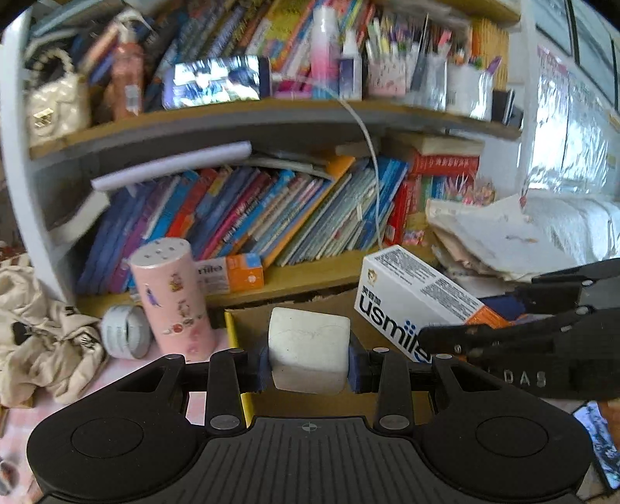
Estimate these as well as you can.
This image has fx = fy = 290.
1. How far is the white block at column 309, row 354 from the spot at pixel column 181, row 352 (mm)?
Approx. 306 millimetres
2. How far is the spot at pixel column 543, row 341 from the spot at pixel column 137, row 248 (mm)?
Approx. 527 millimetres
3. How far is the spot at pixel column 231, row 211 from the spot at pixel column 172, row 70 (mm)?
Approx. 254 millimetres
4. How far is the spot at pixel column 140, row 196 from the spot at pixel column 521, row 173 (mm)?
Approx. 786 millimetres
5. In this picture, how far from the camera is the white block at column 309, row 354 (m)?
Approx. 0.124 metres
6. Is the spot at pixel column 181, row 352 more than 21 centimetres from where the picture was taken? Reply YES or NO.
YES
